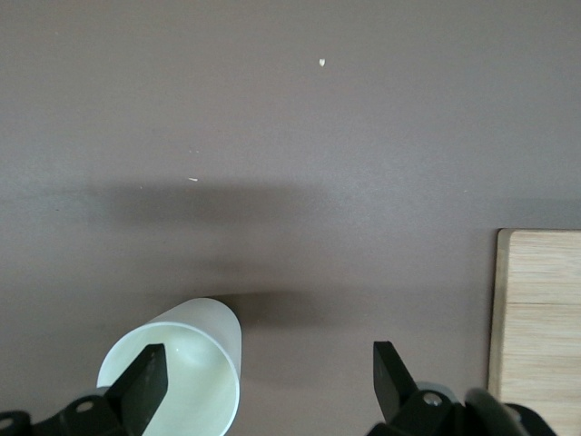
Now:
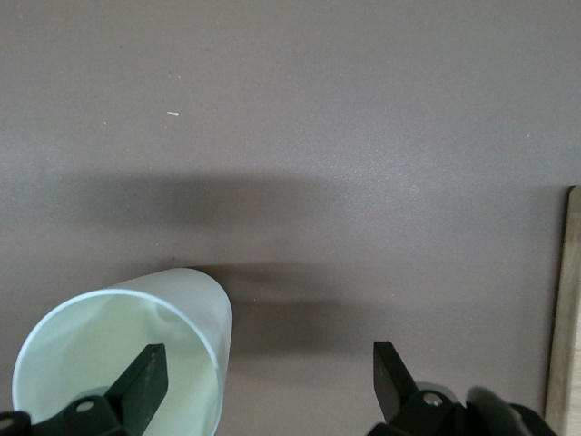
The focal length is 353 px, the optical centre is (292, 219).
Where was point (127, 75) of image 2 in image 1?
[159, 152]
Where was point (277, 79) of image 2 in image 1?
[273, 153]
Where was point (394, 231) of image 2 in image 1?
[365, 265]
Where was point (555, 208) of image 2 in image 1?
[488, 245]
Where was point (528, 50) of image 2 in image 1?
[462, 127]
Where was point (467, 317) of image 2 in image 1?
[424, 331]
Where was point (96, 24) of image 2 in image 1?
[136, 115]
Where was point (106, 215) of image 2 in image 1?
[144, 258]
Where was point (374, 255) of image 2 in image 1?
[350, 284]
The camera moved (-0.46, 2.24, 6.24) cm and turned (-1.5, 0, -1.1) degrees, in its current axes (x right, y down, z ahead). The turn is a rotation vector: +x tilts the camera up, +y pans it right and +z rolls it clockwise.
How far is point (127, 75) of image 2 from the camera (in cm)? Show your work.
In image 1: (159, 152)
Lens distortion: small
With the camera's turn undone = (159, 152) rotated by (1.5, 0, 1.1) degrees = (160, 140)
Disparity in y = 140 − 75 = 65 px
Pixels from centre = 140 − 219 = -79 px
Depth = (focal length × move down − pixels from centre × move ahead) ÷ disparity = (353 × 2.24 − (-79) × 6.24) ÷ 65 = (790.72 − (-492.96)) ÷ 65 = 1283.68 ÷ 65 = 19.7 cm
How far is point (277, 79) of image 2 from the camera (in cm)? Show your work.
In image 1: (273, 153)
Lens distortion: small
With the camera's turn undone = (273, 153) rotated by (1.5, 0, 1.1) degrees = (274, 143)
Disparity in y = 143 − 79 = 64 px
Pixels from centre = 143 − 219 = -76 px
Depth = (focal length × move down − pixels from centre × move ahead) ÷ disparity = (353 × 2.24 − (-76) × 6.24) ÷ 64 = (790.72 − (-474.24)) ÷ 64 = 1264.96 ÷ 64 = 19.8 cm
